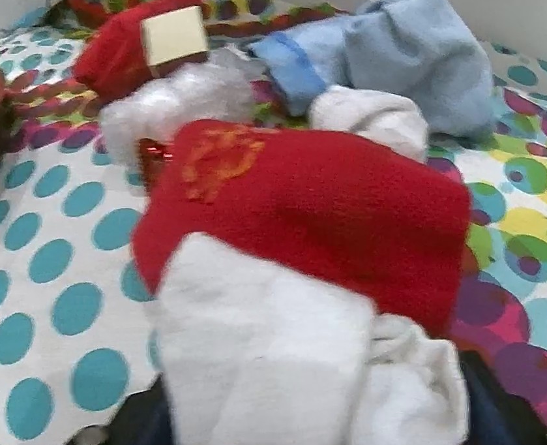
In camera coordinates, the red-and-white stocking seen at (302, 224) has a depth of ten centimetres.
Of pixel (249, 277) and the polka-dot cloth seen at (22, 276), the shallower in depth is pixel (249, 277).
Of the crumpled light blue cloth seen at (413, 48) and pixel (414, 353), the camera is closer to pixel (414, 353).
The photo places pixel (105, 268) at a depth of sixteen centimetres.
